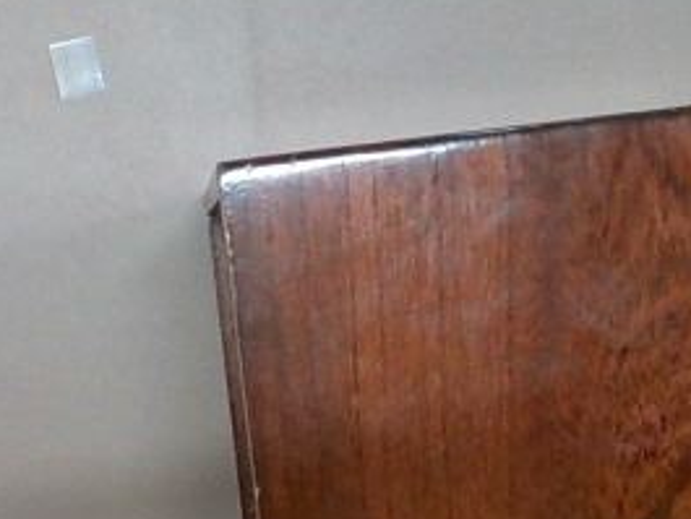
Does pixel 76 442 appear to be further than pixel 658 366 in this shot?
Yes

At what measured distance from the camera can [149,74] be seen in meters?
0.54

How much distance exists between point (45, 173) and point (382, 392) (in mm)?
266

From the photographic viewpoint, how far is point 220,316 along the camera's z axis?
0.53 metres

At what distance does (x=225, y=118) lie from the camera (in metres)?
0.55

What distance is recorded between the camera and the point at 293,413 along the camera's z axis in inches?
13.47

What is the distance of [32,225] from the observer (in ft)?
1.73

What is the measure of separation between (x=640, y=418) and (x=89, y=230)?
0.30m

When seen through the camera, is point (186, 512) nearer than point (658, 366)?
No

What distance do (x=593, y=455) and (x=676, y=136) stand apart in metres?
0.11

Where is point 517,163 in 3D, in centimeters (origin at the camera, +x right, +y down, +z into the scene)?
(5.5, -3.1, 35.5)

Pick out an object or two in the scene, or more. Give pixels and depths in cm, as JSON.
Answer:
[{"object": "mahogany box", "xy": [621, 502], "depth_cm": 36.3}]

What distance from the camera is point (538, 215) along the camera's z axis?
0.36m

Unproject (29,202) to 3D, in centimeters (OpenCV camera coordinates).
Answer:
(-16.9, -3.2, 52.7)

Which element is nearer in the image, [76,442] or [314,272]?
[314,272]

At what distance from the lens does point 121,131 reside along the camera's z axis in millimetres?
536

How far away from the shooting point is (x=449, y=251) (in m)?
0.35

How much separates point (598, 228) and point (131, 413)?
282 mm
